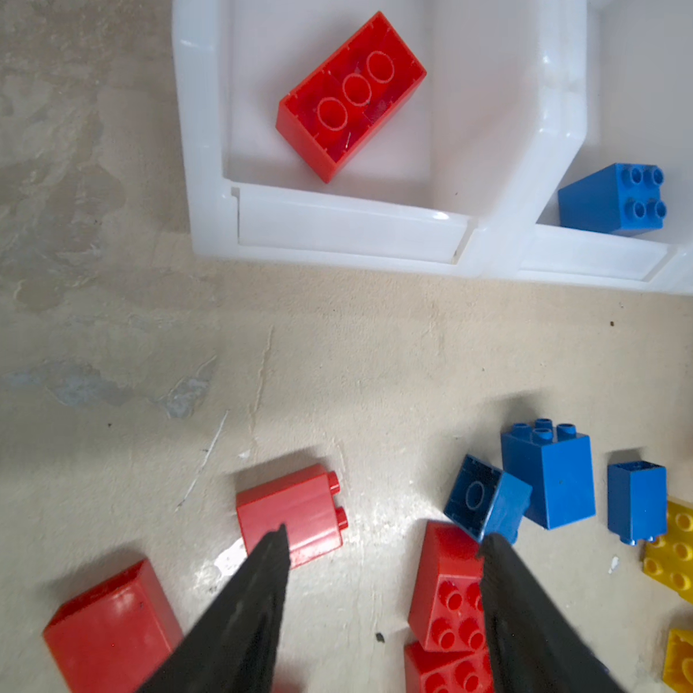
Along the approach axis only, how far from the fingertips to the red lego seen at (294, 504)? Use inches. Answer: 2 inches
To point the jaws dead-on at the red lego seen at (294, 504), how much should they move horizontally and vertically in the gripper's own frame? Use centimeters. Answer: 4 centimeters left / 4 centimeters down
